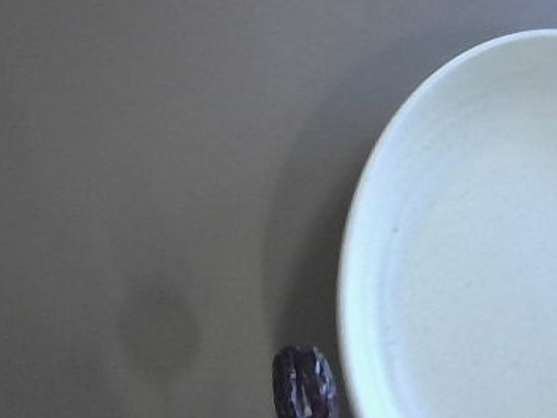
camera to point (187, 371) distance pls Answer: About 9.5 inches.
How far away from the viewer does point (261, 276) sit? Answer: About 10.0 inches.
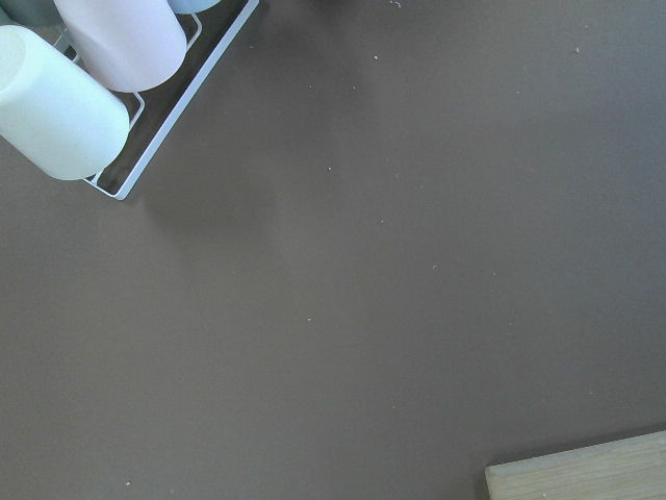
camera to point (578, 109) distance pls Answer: About 16.9 inches.
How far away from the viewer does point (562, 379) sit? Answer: About 16.0 inches.
